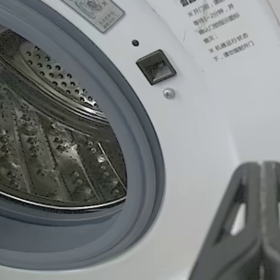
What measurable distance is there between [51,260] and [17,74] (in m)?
0.46

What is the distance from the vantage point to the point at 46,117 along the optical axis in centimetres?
89.3

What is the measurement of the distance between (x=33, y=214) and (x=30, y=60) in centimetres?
36.3

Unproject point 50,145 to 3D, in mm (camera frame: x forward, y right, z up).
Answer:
(855, -151, -9)

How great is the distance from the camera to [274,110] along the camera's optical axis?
1.019 feet

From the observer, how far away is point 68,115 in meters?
0.93

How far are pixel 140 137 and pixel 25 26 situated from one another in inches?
4.59

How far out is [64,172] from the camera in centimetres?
82.0

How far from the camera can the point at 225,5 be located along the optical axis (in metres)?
0.28

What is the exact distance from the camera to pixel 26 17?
1.140ft

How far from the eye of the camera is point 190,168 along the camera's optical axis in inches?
15.47

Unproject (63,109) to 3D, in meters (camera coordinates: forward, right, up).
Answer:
(0.933, -0.141, 0.060)

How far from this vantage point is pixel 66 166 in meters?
0.83

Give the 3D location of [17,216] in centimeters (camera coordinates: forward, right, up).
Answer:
(61.0, -14.7, -9.5)

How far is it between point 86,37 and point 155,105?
7.0 centimetres

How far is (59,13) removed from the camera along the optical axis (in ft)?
1.13
